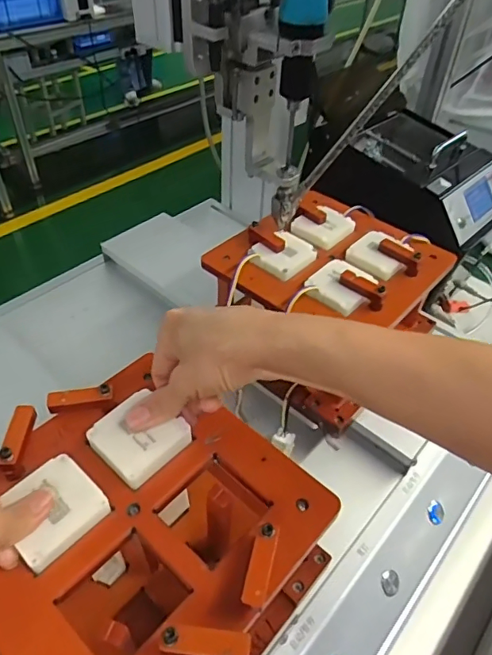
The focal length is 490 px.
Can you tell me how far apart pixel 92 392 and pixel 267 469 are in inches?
5.10

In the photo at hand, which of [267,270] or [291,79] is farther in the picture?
[267,270]

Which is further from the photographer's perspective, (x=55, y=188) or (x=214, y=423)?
(x=55, y=188)

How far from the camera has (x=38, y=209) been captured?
2237 mm

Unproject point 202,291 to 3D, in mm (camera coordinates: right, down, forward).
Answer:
(-57, -47, 642)

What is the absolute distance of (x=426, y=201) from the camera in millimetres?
667

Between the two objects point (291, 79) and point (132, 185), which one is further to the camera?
point (132, 185)

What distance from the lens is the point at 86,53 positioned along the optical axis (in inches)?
90.80

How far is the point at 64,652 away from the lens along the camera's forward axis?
9.81 inches

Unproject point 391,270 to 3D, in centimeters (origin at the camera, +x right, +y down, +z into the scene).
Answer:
(13.6, -5.4, 46.0)

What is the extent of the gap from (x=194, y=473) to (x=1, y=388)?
297 mm

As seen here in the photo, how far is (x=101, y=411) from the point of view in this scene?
0.35 m

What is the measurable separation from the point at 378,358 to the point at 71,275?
0.52m

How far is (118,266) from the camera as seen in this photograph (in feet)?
2.28

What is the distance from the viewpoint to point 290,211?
0.46 meters

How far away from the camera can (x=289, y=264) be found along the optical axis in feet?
1.50

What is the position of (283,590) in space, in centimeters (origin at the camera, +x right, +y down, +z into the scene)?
(2.8, 19.2, 35.9)

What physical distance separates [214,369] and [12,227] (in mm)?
2130

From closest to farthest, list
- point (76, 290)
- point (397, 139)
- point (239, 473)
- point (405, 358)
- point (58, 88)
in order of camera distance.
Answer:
point (405, 358) → point (239, 473) → point (76, 290) → point (397, 139) → point (58, 88)

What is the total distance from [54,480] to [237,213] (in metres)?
0.57

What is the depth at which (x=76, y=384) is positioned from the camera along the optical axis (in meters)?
0.53

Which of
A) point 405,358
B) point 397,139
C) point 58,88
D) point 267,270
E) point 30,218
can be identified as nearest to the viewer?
point 405,358

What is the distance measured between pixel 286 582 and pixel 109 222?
2.21m
